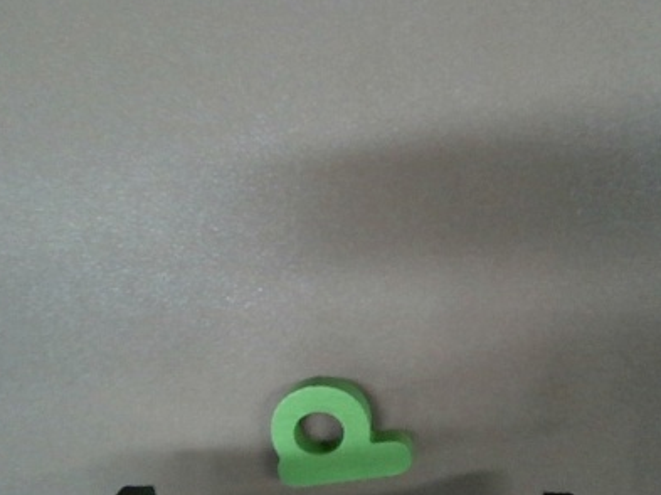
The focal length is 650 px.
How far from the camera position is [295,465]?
157mm

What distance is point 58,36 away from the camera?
16.3 cm

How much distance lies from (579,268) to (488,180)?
0.030 m

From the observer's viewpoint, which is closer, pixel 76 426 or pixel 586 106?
pixel 586 106

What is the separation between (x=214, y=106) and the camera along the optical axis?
15.9 cm

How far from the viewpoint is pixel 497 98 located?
151mm

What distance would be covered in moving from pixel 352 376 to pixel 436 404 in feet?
0.072

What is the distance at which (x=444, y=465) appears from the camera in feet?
0.518

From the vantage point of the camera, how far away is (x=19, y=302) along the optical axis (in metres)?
0.169

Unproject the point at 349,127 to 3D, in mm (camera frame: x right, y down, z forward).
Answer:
(5, -28, 156)

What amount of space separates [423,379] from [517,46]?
82 millimetres

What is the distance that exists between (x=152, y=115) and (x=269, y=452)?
0.286 ft

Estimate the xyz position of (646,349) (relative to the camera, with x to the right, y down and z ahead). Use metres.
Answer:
(0.076, 0.024, 0.150)

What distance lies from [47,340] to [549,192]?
12.8 cm

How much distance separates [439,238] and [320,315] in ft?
0.113

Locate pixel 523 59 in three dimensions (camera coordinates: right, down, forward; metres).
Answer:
(0.045, -0.043, 0.149)

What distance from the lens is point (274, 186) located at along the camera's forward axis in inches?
6.25

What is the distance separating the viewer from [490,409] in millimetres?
155

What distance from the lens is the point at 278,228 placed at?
15.9 cm
